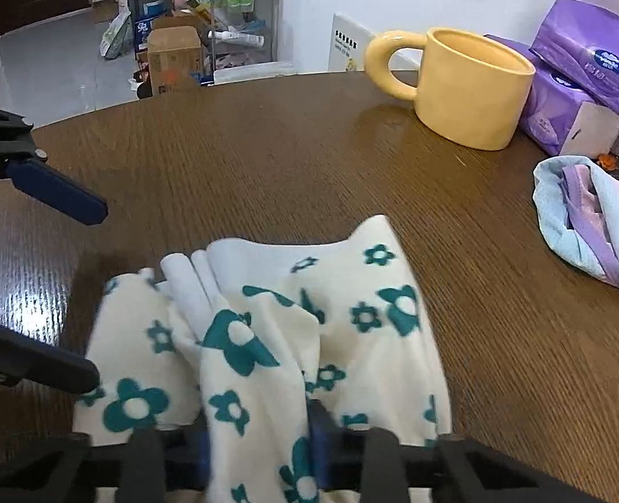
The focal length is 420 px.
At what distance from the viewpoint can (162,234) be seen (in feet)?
0.762

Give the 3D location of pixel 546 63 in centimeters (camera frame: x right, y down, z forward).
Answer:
(22.2, -18.0, 32.5)

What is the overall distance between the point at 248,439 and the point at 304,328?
0.160 feet

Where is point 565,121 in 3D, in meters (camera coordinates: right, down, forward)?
(0.225, -0.120, 0.313)

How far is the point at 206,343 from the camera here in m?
0.135

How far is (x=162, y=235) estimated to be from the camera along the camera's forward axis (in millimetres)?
231

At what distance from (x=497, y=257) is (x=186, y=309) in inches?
7.38

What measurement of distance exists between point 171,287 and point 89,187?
0.145 m

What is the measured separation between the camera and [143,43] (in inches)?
79.15

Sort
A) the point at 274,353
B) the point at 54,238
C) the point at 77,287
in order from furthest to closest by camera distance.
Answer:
1. the point at 54,238
2. the point at 77,287
3. the point at 274,353

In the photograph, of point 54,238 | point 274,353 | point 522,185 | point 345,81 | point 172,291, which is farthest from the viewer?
point 345,81

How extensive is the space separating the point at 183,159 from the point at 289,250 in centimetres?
13.1

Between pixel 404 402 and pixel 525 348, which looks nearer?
pixel 404 402

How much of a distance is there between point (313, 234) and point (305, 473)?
149 millimetres

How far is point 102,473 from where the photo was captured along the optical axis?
73 millimetres

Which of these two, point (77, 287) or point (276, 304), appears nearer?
point (276, 304)

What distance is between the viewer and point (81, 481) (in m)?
0.066

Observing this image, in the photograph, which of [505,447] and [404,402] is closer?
[404,402]

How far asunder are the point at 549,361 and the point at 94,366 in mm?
217

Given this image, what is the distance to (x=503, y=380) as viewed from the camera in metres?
0.188

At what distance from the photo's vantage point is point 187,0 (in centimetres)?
154.8

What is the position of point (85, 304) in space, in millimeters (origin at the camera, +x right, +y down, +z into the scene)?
(-114, 25, 195)

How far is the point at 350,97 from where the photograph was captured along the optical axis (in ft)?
1.201
